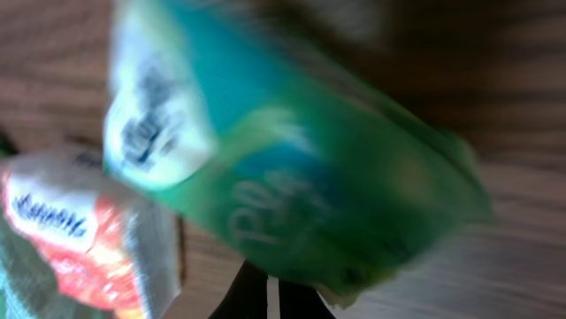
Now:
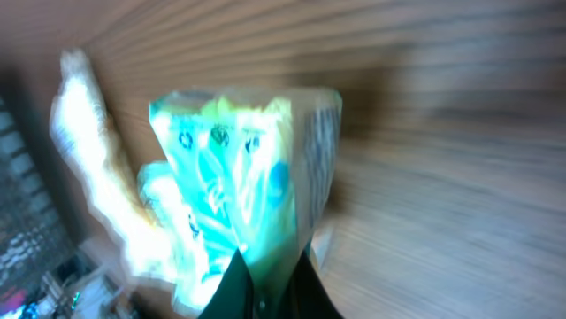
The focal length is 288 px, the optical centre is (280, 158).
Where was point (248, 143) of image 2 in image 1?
moved
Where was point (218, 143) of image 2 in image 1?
moved
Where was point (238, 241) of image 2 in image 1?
moved
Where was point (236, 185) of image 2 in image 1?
moved
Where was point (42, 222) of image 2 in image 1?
out of view
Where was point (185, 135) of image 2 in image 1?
moved
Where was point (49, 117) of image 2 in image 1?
out of view
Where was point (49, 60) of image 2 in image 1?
out of view
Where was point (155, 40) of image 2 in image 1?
out of view
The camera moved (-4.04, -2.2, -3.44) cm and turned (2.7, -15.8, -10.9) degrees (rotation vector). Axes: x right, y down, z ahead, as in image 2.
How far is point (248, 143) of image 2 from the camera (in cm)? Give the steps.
Match in image 1: it moved, so can't triangulate
Depth ~ 6.8 cm
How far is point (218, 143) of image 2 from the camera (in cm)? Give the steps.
Match in image 1: it moved, so can't triangulate
Depth ~ 7.3 cm
